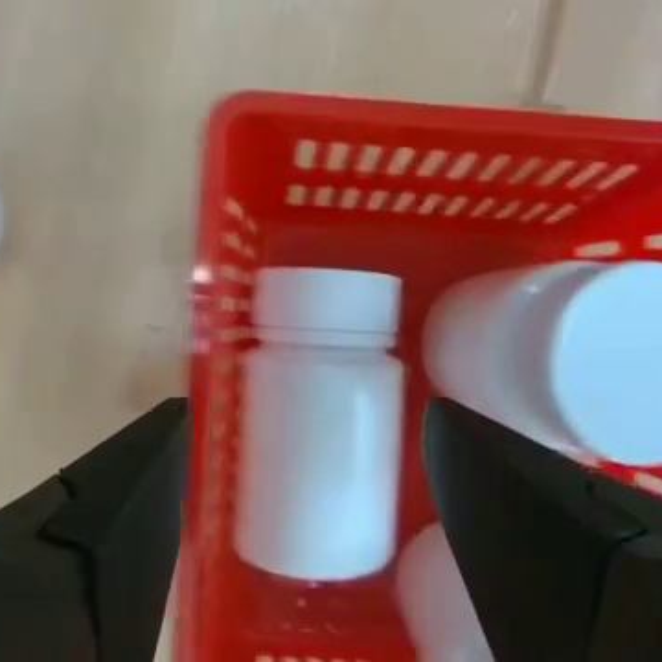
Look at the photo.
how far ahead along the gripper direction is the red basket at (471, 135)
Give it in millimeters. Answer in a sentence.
The approach-axis offset between the TCP and the red basket at (471, 135) is 25 millimeters.
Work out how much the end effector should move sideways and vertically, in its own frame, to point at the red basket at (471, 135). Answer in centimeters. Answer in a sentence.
The in-plane displacement from the gripper axis to the red basket at (471, 135) amounts to 2.9 centimeters to the right and 5.0 centimeters up.
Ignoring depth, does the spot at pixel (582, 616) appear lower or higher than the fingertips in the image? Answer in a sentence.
The spot at pixel (582, 616) is lower in the image.
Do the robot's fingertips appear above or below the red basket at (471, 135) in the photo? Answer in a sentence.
The robot's fingertips appear below the red basket at (471, 135) in the photo.
